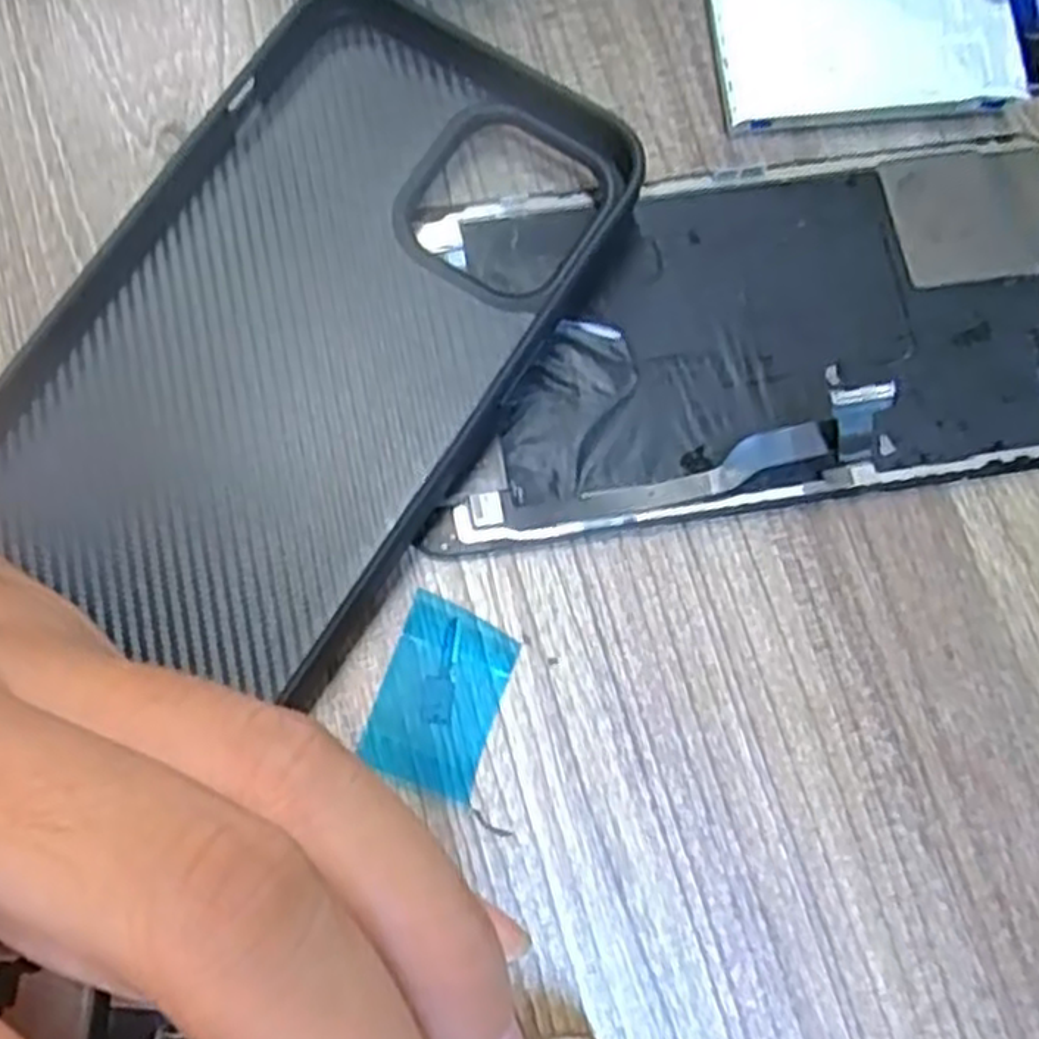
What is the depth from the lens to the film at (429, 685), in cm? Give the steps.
Opposite edges: (474, 614), (407, 790)
Real size across the view: about 3.6 cm
Size in pixels = sqrt((474 - 407)^2 + (790 - 614)^2) = 188 px
Focal length: about 1000 px
Depth = focal length * real size / size in pixels = 1000 * 3.6 / 188 = 19.1 cm
